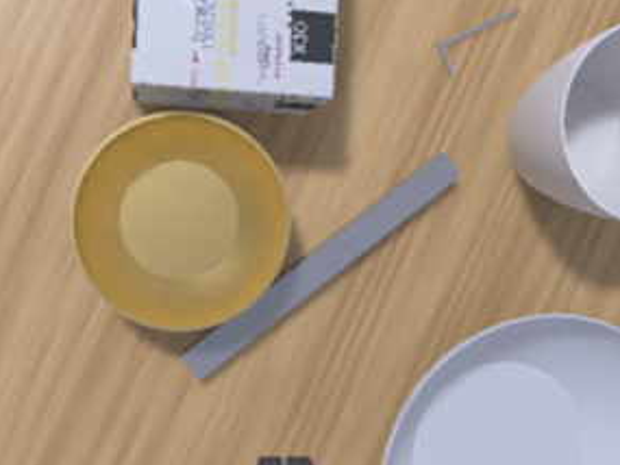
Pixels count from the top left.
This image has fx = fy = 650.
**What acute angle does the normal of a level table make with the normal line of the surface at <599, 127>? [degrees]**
About 0 degrees

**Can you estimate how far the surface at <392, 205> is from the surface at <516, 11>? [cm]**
About 12.8 cm

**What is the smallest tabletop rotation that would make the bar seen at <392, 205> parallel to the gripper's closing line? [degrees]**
About 37 degrees

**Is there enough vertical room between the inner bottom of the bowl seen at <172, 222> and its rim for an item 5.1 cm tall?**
No

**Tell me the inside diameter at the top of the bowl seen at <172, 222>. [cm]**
About 9.7 cm

